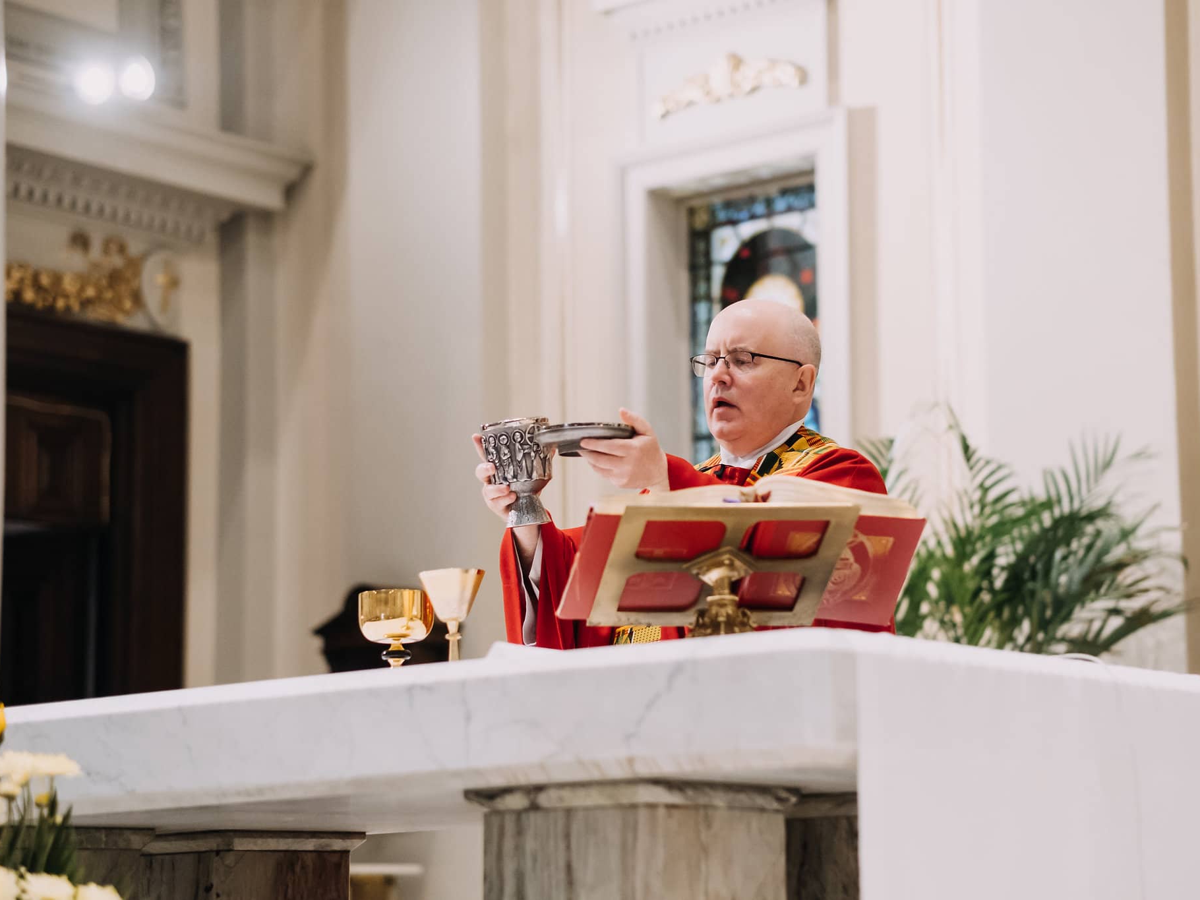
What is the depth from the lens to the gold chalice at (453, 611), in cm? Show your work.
Edges: (426, 570), (457, 660)
True size across the line of sight: about 14.6 cm
Apparent size = sqrt((457 - 426)^2 + (660 - 570)^2) = 95 px
Focal length: about 3420 px
Distance from the camera = focal length * true size / apparent size = 3420 * 14.6 / 95 = 525.6 cm
